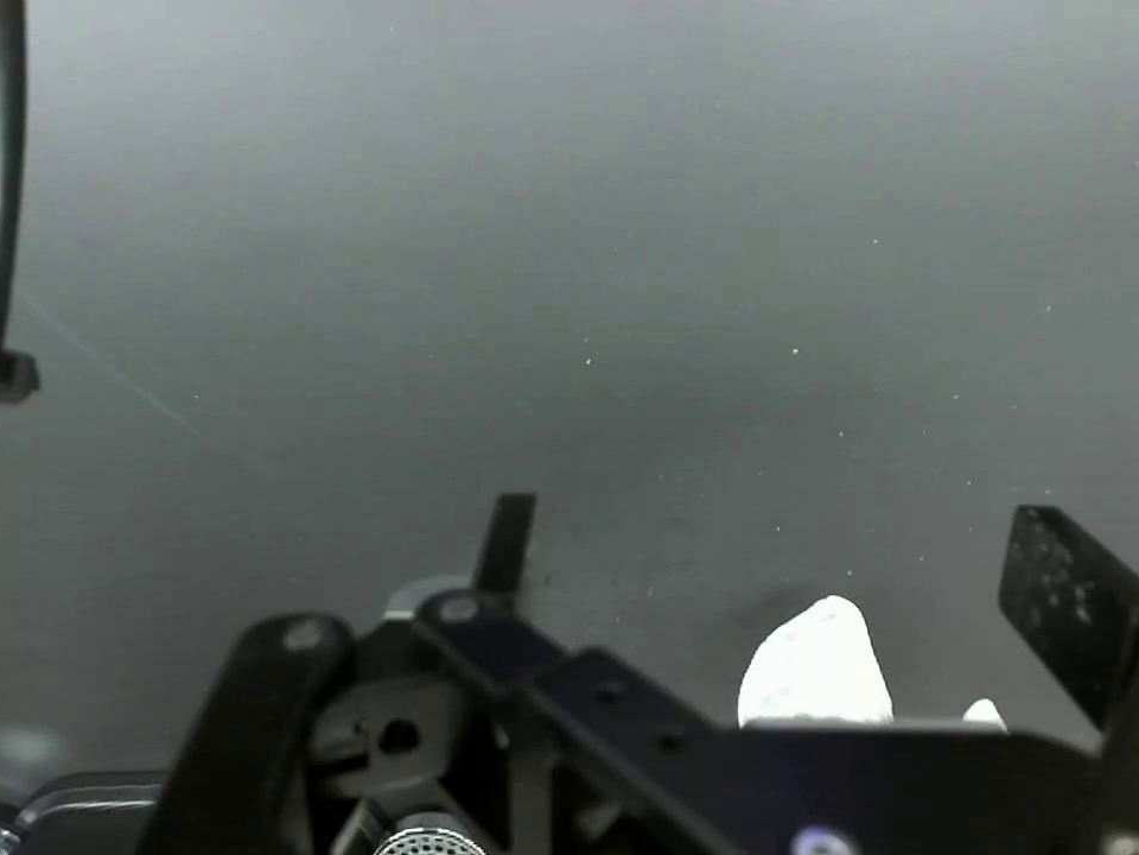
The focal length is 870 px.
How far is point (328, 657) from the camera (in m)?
0.103
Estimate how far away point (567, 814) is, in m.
0.101
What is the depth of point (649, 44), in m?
0.455
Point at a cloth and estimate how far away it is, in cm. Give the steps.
Position in the image: (821, 665)
Edge pixels: (751, 662), (877, 659)
Apparent size = √((877 - 751)² + (662 - 659)²) = 126 px
Actual size ≈ 6.6 cm
Depth = focal length · actual size / apparent size = 870 · 6.6 / 126 = 45.6 cm
